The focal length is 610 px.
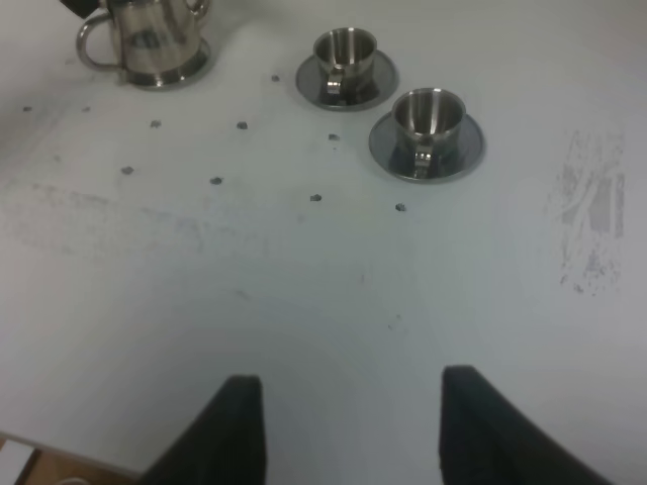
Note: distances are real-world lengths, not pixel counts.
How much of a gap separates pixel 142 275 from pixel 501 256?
26.2 centimetres

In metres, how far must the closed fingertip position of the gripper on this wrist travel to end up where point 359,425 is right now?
0.258

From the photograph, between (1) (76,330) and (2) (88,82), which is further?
(2) (88,82)

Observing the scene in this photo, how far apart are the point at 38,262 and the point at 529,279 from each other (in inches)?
14.25

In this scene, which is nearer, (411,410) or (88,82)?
(411,410)

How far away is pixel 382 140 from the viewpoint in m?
0.516

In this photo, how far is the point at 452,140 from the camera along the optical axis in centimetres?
48.2

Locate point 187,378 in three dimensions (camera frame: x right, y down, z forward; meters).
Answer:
(-0.089, 0.087, 0.398)

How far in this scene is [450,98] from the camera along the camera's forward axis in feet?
1.629

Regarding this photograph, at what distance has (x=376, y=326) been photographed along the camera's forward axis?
1.342 ft

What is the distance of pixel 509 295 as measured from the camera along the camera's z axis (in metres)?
0.415

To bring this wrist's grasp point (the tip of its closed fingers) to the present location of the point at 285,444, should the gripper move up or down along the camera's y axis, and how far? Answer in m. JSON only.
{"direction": "down", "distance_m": 0.088}

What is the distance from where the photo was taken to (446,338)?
0.398 meters

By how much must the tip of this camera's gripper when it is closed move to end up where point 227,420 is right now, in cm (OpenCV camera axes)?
(-1.8, -0.2, -2.4)

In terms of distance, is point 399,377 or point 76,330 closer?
point 399,377

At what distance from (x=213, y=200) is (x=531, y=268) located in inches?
9.84

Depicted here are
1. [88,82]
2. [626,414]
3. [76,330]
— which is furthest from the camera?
[88,82]

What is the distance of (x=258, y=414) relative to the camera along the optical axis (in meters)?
0.108

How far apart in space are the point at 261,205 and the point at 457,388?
15.70 inches

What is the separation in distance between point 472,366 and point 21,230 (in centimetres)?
36.4

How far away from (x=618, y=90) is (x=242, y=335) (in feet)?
1.278

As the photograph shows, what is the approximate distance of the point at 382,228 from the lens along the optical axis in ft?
1.524

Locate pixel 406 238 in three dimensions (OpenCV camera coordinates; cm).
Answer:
(6.0, -0.3, 45.6)

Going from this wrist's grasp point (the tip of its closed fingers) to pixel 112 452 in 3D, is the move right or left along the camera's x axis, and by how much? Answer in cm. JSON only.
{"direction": "left", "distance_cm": 13.0}

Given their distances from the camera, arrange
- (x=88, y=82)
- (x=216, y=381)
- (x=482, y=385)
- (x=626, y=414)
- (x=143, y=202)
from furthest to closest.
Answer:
(x=88, y=82)
(x=143, y=202)
(x=216, y=381)
(x=626, y=414)
(x=482, y=385)

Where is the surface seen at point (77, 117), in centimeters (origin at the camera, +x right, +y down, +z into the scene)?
(-23.6, -12.0, 59.0)

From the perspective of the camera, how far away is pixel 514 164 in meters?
0.496
